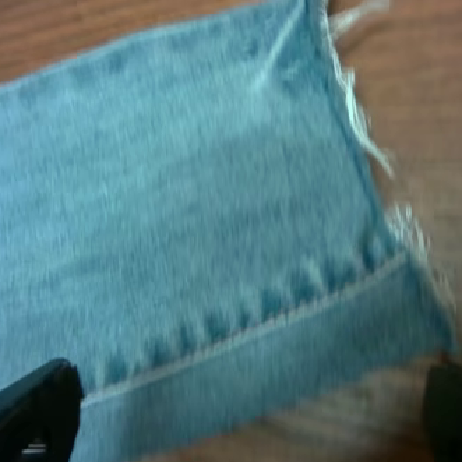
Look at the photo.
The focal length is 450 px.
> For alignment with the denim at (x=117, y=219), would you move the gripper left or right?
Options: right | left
left
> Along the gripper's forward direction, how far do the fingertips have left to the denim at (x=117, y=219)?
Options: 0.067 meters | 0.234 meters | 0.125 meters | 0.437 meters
0.067 meters
